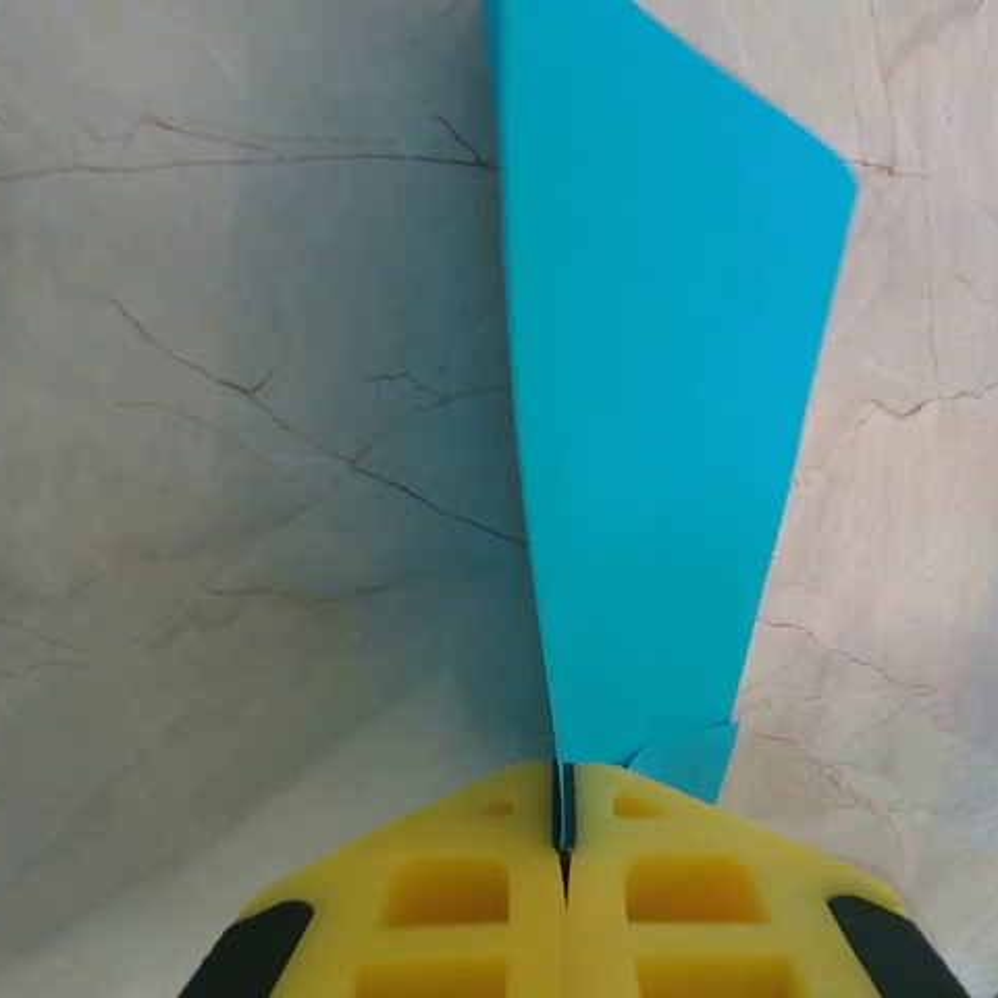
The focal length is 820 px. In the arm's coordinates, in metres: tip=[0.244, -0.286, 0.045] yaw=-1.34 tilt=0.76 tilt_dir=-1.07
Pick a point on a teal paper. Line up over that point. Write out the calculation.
Teal paper: pixel (676, 217)
Where the gripper would land: (426, 717)
Gap right in the picture ≈ 0.043 m
Gap up in the picture ≈ 0.067 m
Picture right, in the arm's axes = (cos(yaw), sin(yaw)) = (cos(-1.34), sin(-1.34)) = (0.229, -0.973)
Picture up, in the arm's axes = (-sin(yaw), cos(yaw)) = (0.973, 0.229)
Move = gap right · picture right + gap up · picture up = 0.043 · (0.229, -0.973) + 0.067 · (0.973, 0.229) = (0.075, -0.026) m
Goal = tip + move = (0.244, -0.286) + (0.075, -0.026) = (0.319, -0.312) m
Length of the move = √(0.075² + (-0.026)²) = 0.079 m
Lined up before moving (within 0.02 m)? 0.079 ≥ 0.02, so no
